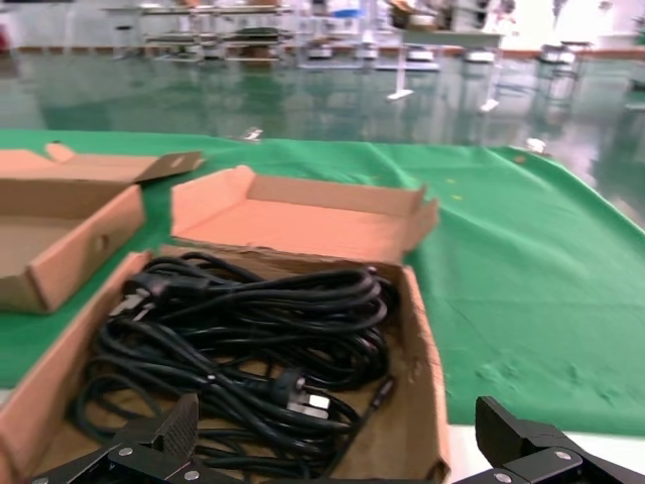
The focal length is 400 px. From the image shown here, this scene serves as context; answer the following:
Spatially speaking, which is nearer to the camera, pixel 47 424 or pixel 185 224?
pixel 47 424

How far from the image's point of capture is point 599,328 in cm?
32.9

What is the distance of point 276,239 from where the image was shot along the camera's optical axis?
0.41 meters

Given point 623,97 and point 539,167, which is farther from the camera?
point 623,97

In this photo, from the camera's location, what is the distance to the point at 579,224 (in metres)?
0.46

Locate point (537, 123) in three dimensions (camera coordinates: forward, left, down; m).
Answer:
(2.921, -1.589, -0.899)

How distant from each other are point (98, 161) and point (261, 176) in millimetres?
313

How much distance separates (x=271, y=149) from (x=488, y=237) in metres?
0.40

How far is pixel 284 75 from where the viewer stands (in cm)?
424.2

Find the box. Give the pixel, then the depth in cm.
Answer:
(425, 353), 25.1 cm

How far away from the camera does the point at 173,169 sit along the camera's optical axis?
1.787 feet

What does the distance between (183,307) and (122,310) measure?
4.4 cm

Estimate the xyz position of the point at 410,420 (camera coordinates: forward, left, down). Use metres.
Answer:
(0.253, -0.055, 0.114)

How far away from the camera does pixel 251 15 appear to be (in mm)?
4384

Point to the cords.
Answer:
[253, 327]

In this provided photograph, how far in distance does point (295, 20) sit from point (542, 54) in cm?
264.5

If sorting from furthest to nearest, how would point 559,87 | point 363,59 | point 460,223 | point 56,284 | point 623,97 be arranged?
point 363,59 > point 559,87 > point 623,97 > point 460,223 > point 56,284

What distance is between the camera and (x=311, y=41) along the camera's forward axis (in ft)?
14.33

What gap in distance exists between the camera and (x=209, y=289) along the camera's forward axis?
0.986 ft
